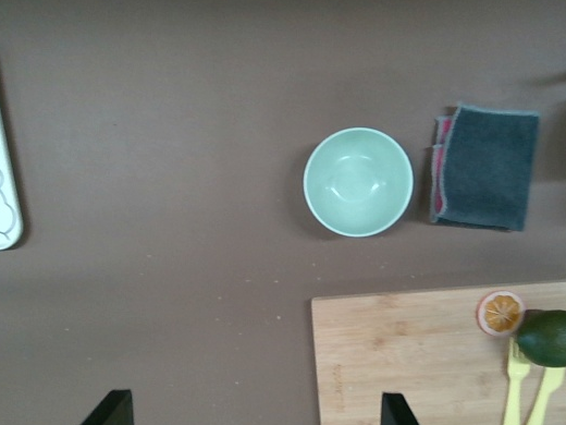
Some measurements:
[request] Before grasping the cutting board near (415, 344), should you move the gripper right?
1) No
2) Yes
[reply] 2
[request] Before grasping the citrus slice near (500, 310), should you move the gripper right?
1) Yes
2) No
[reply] 1
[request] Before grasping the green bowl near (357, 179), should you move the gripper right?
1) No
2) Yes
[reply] 2
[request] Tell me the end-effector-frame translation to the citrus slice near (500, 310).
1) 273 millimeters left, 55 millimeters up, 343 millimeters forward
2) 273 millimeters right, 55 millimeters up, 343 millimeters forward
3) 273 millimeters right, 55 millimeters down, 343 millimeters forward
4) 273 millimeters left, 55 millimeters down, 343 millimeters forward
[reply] 3
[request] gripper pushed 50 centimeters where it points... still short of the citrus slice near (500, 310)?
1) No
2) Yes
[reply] 1
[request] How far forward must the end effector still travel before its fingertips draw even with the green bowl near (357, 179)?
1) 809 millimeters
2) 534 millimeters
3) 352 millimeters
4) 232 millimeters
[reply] 3
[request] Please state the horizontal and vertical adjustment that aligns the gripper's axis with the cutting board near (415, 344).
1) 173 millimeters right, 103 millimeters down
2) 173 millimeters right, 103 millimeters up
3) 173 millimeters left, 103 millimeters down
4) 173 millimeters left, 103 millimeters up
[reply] 1
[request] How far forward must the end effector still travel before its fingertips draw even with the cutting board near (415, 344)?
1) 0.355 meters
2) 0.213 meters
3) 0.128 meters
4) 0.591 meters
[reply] 1
